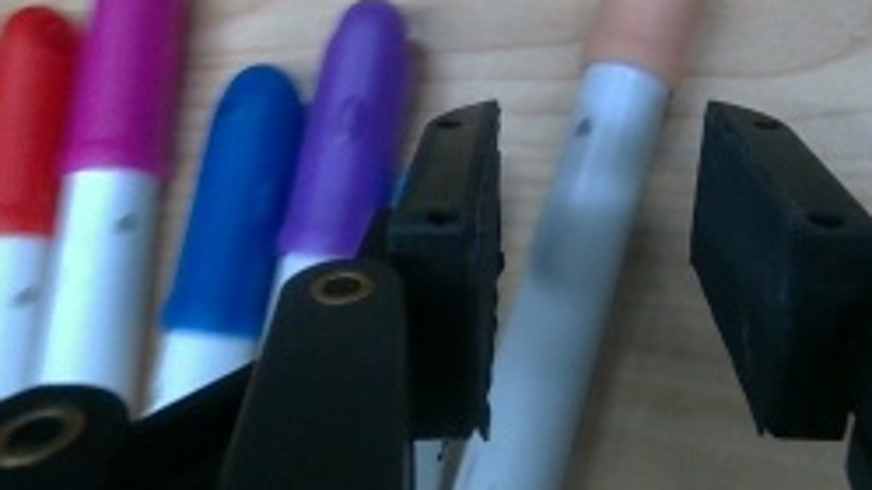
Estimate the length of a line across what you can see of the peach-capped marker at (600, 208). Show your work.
Actual size ≈ 1.3 cm
Edge pixels: (552, 193), (632, 218)
Size in the image = √((632 - 552)² + (218 - 193)²) = 84 px
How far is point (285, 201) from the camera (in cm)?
13.0
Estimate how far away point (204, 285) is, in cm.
12.2
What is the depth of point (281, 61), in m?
0.150
